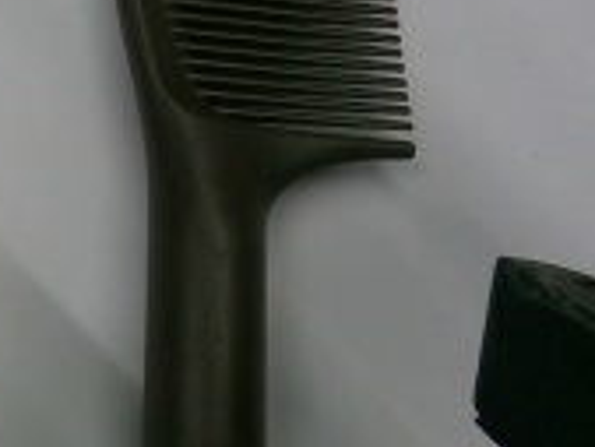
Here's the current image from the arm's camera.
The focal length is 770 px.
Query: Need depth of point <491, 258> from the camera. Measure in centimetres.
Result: 14.6 cm.
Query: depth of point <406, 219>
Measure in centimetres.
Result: 14.3 cm.
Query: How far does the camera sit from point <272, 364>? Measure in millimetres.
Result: 132 mm.
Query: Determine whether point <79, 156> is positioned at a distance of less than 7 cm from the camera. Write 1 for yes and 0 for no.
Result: 0
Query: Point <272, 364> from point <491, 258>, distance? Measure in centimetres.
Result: 4.4 cm.
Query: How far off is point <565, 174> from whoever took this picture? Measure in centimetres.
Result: 15.4 cm.
